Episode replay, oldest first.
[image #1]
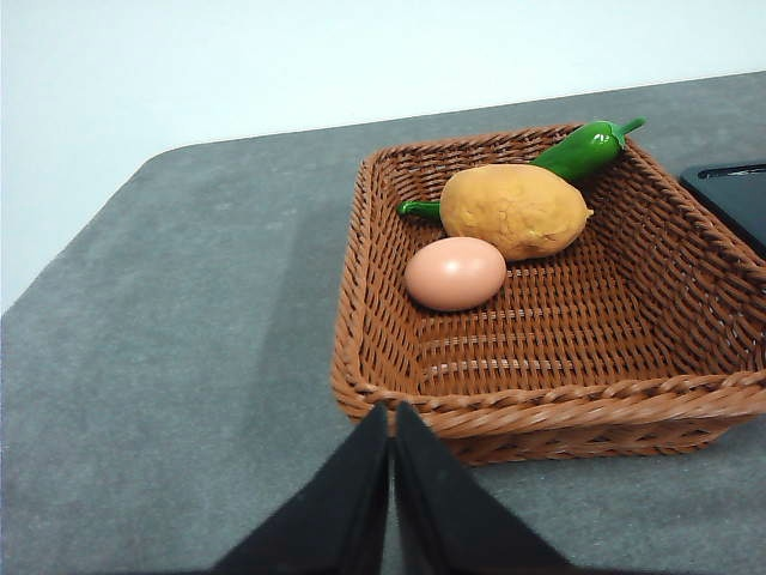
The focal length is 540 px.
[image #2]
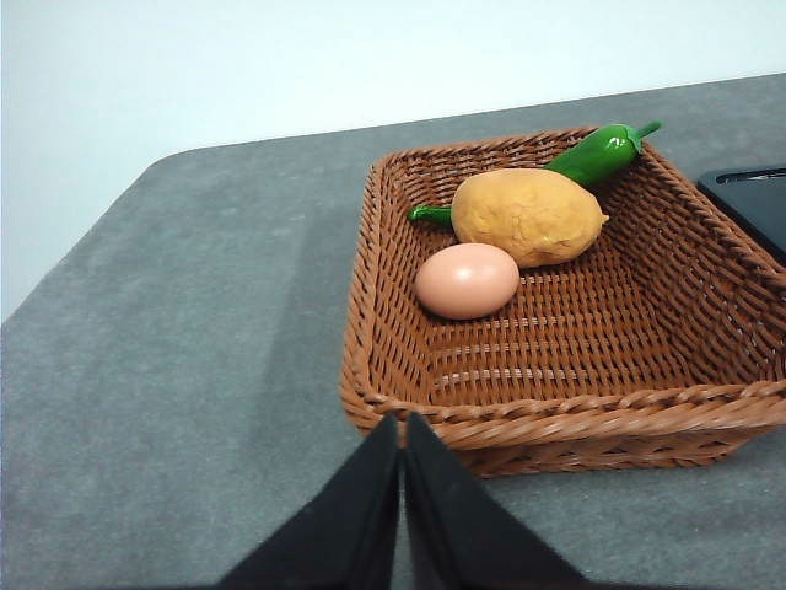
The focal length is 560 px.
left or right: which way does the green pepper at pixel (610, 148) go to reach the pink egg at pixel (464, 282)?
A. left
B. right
A.
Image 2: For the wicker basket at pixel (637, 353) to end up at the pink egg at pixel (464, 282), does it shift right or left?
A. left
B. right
A.
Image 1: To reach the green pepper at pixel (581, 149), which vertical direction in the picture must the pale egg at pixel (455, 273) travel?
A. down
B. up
B.
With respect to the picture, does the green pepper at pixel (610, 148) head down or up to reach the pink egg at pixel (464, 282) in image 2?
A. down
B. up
A.
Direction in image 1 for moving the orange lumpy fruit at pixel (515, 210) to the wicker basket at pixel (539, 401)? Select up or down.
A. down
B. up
A.
